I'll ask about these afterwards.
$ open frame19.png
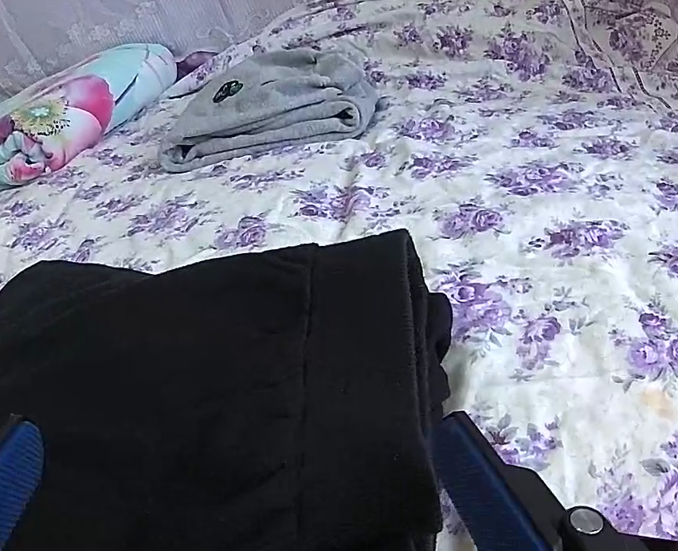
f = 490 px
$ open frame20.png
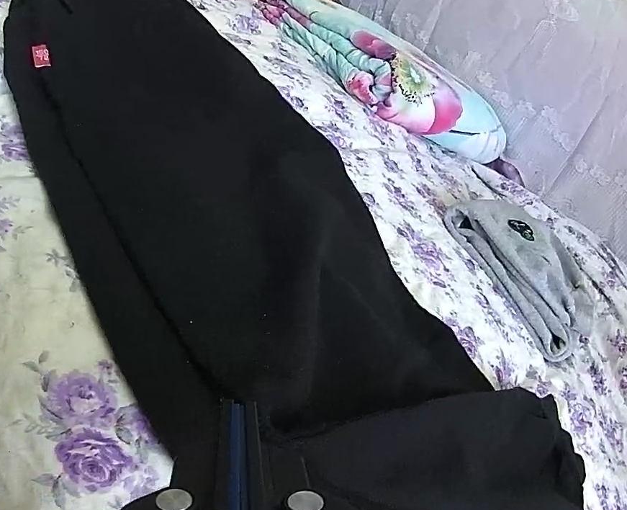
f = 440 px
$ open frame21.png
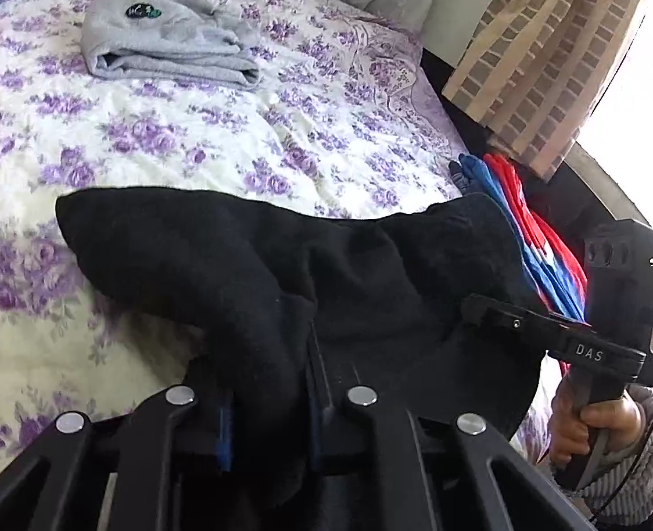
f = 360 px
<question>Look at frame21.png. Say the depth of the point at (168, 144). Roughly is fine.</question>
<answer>Roughly 26 cm.</answer>
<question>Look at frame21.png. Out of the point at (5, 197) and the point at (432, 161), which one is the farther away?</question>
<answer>I'd go with the point at (432, 161).</answer>
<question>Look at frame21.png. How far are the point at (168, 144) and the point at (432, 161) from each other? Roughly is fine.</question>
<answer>I'd say 47 cm.</answer>
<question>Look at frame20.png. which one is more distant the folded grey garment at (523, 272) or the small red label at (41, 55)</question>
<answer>The folded grey garment.</answer>
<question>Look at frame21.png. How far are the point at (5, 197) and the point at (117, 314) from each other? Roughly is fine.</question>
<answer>I'd say 11 cm.</answer>
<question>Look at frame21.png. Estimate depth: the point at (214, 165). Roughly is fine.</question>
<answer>27 cm.</answer>
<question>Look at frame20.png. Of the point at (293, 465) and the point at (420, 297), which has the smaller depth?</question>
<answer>The point at (293, 465) is nearer the lens.</answer>
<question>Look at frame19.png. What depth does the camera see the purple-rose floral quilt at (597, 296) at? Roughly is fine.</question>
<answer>The camera is 22 cm from the purple-rose floral quilt at (597, 296).</answer>
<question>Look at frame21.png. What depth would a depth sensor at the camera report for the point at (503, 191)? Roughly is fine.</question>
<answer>Somewhere near 56 cm.</answer>
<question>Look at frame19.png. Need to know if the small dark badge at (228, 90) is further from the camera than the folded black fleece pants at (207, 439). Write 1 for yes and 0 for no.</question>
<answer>1</answer>
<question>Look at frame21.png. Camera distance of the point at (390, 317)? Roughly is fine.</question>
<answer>I'd estimate 18 cm.</answer>
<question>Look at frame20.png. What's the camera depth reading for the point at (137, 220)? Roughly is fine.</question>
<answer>Roughly 19 cm from the viewpoint.</answer>
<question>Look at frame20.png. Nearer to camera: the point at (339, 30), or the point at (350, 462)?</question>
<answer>I'd say the point at (350, 462).</answer>
